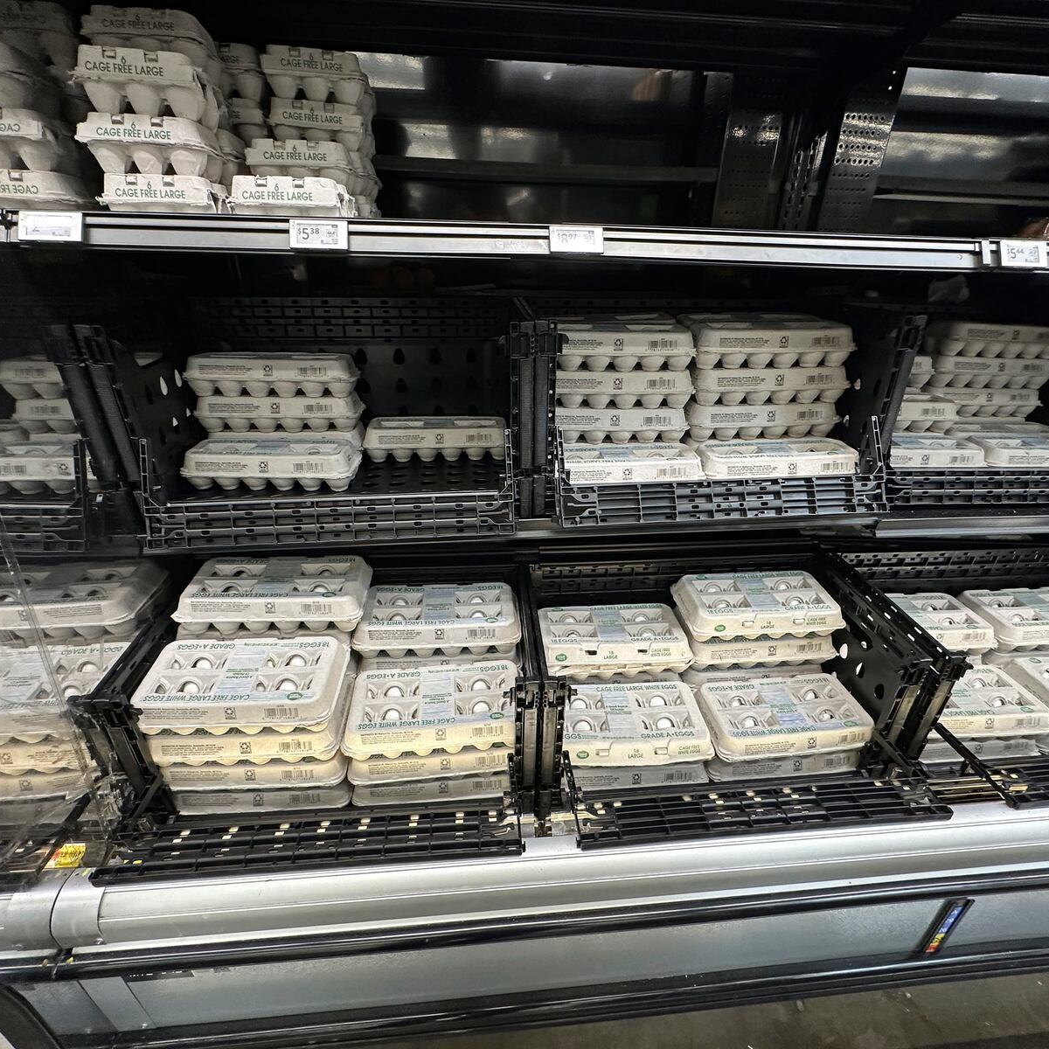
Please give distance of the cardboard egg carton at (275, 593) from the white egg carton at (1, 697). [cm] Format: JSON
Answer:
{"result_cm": 35.5}
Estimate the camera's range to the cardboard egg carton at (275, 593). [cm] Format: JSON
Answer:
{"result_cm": 97.0}
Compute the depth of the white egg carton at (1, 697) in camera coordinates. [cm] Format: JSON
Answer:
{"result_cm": 86.6}
